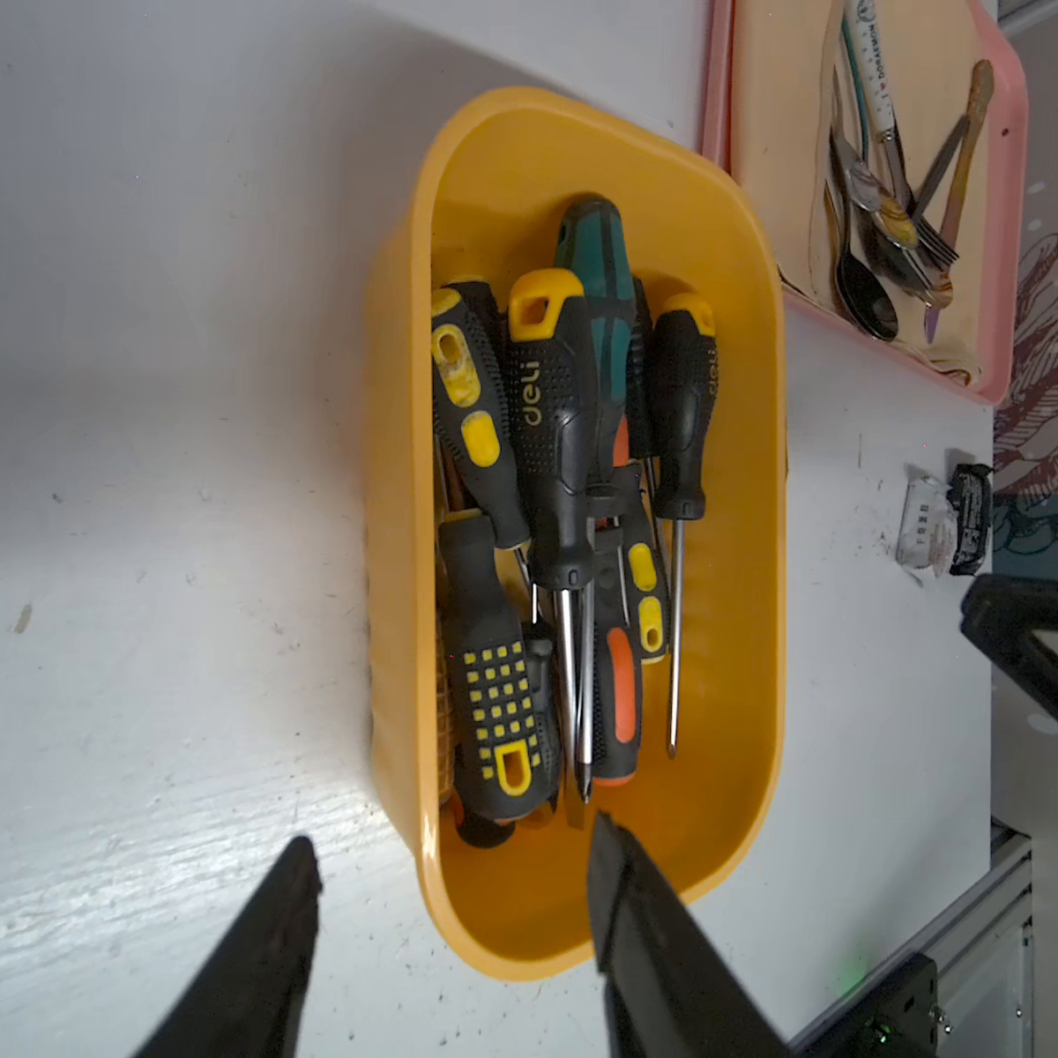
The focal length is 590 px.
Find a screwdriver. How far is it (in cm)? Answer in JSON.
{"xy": [552, 365], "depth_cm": 17.9}
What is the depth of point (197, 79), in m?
0.182
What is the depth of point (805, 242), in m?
0.339
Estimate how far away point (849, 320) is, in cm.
36.0
